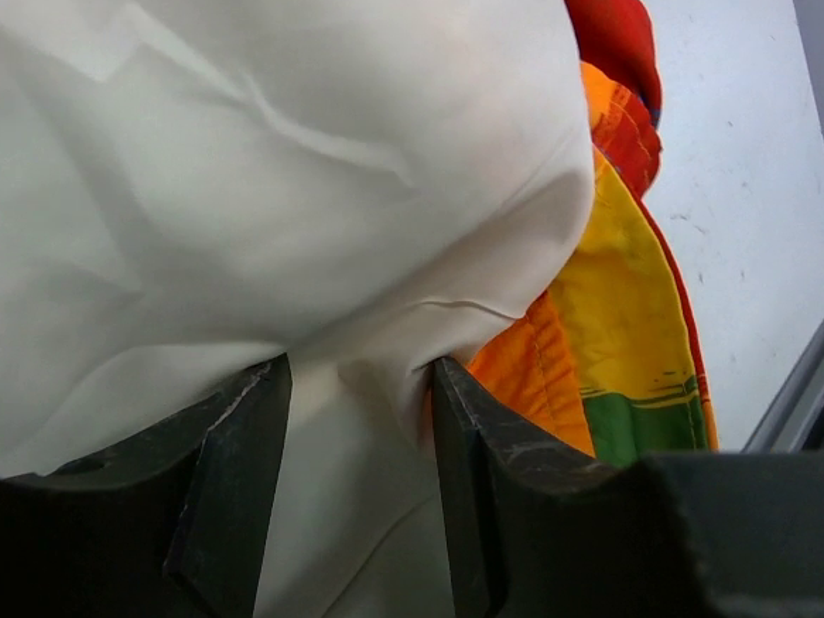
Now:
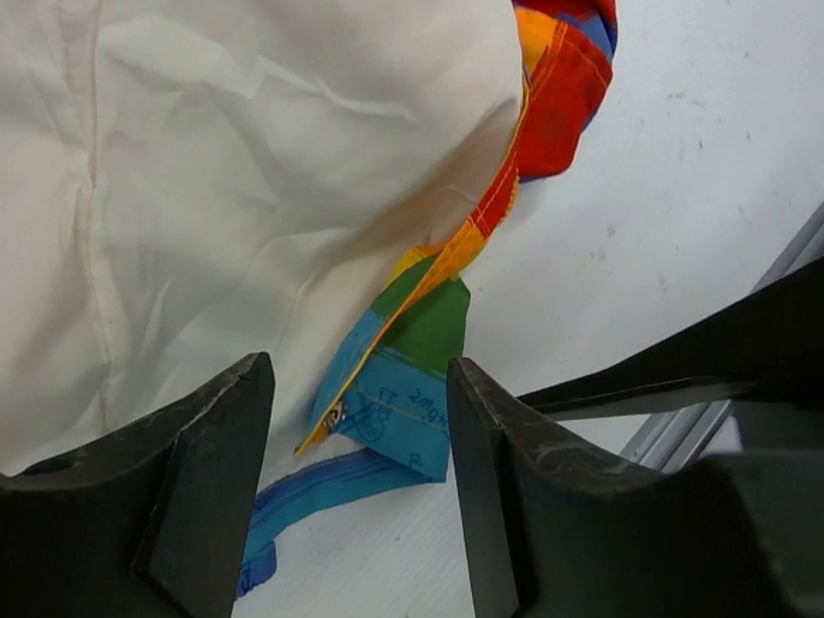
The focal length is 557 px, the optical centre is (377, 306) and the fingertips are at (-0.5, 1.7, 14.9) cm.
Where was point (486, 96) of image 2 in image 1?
[527, 162]
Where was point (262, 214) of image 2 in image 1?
[105, 307]
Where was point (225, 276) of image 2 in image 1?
[10, 411]
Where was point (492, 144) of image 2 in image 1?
[533, 241]
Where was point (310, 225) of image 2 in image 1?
[199, 336]
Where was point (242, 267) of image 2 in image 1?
[51, 397]
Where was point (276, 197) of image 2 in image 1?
[138, 280]
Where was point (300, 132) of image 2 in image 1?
[201, 168]
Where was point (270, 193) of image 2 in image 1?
[127, 271]
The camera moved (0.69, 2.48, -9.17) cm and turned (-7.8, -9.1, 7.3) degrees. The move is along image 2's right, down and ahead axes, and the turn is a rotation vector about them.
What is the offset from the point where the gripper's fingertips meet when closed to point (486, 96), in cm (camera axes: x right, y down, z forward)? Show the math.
Same point in image 1: (527, 162)
Lens distortion: small
Without the rotation = (527, 162) rotated by (7.8, 9.1, -7.3) degrees = (610, 40)
Disparity in x = 610 - 486 = 124 px
Pixels from centre = 610 - 377 = 233 px
Depth = (focal length × move right - pixels from centre × move ahead) / disparity = (557 × 0.69 - 233 × (-9.17)) / 124 = (384.33 - (-2136.61)) / 124 = 2520.94 / 124 = 20.3 cm
Right of the camera = (x - centre x) × depth / focal length = (486 - 377) × 20.3 / 557 = 4.0 cm
Down from the camera = (y - centre y) × depth / focal length = (96 - 306) × 20.3 / 557 = -7.7 cm
From the fingertips = (right, down, depth) - fingertips = (4.0, -7.7, 20.3) - (-0.5, 1.7, 14.9) = (4.5, -9.4, 5.4) cm
Would the fingertips close on that exact spot? no
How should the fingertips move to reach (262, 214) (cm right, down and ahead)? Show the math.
Same point in image 1: (105, 307)
Lens distortion: small
Without the rotation = (105, 307) rotated by (7.8, 9.1, -7.3) degrees = (204, 260)
Disparity in x = 204 - 262 = -58 px
Pixels from centre = 204 - 377 = -173 px
Depth = (focal length × move right - pixels from centre × move ahead) / disparity = (557 × 0.69 - (-173) × (-9.17)) / (-58) = (384.33 - 1586.41) / (-58) = -1202.08 / (-58) = 20.7 cm
Right of the camera = (x - centre x) × depth / focal length = (262 - 377) × 20.7 / 557 = -4.3 cm
Down from the camera = (y - centre y) × depth / focal length = (214 - 306) × 20.7 / 557 = -3.4 cm
From the fingertips = (right, down, depth) - fingertips = (-4.3, -3.4, 20.7) - (-0.5, 1.7, 14.9) = (-3.8, -5.1, 5.8) cm
Would the fingertips close on that exact spot? no
